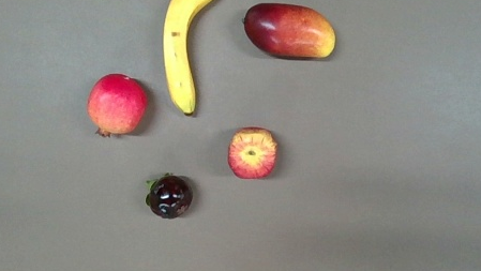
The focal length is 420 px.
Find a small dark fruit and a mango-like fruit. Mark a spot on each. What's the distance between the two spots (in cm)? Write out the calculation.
Small dark fruit: pixel (170, 196), depth ≈ 56.7 cm
Mango-like fruit: pixel (285, 30), depth ≈ 52.6 cm
Gap in the image plane ≈ 26.2 cm
Depth gap = 56.7 - 52.6 = 4.1 cm
Total distance = √(gap in the image plane² + depth gap²) = √(26.2² + 4.1²) = 26.5 cm
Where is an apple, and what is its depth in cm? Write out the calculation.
Location: (254, 145)
Edges: (252, 126), (252, 178)
Size in the image = 178 - 126 = 52 px
Physical size ≈ 6.7 cm
Depth = focal length · physical size / size in the image = 420 · 6.7 / 52 = 54.1 cm
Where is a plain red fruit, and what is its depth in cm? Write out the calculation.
Location: (118, 100)
Edges: (101, 135), (129, 78)
Size in the image = √((129 - 101)² + (135 - 78)²) = 64 px
Physical size ≈ 8.7 cm
Depth = focal length · physical size / size in the image = 420 · 8.7 / 64 = 57.1 cm
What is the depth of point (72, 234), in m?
0.625
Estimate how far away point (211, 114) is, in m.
0.596
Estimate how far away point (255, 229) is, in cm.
62.0
